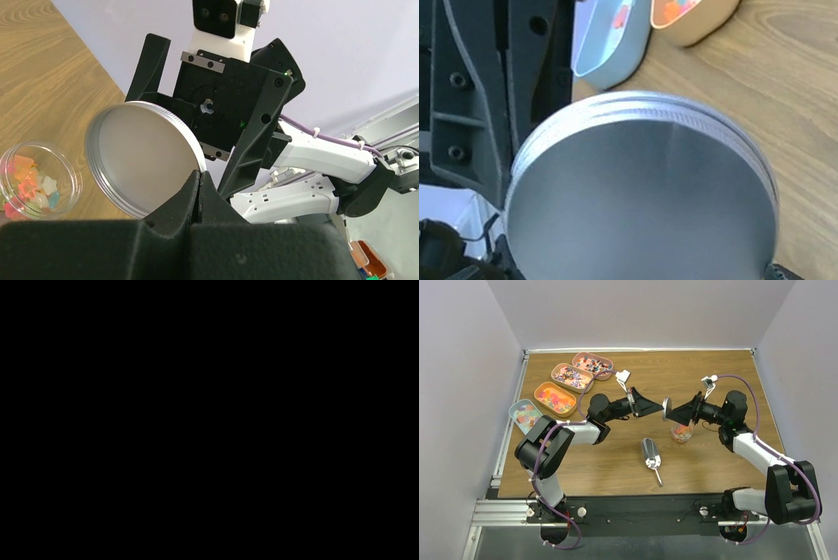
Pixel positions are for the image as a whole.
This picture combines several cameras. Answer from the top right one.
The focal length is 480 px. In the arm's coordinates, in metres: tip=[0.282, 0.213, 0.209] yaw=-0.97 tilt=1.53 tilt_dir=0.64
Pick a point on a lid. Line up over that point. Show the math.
Lid: at (638, 221)
Spot straight below the gripper: (621, 275)
Gap right in the image ≈ 0.018 m
Gap up in the image ≈ 0.006 m
Image right, in the arm's axes = (cos(yaw), sin(yaw)) = (cos(-0.97), sin(-0.97)) = (0.565, -0.825)
Image up, in the arm's axes = (-sin(yaw), cos(yaw)) = (0.825, 0.565)
Move = gap right × image right + gap up × image up = 0.018 × (0.565, -0.825) + 0.006 × (0.825, 0.565) = (0.015, -0.011) m
Goal = tip + move = (0.282, 0.213) + (0.015, -0.011) = (0.297, 0.202) m
Distance to move = √(0.015² + (-0.011)²) = 0.019 m
Lined up before moving (within 0.02 m)? 0.019 < 0.02, so yes
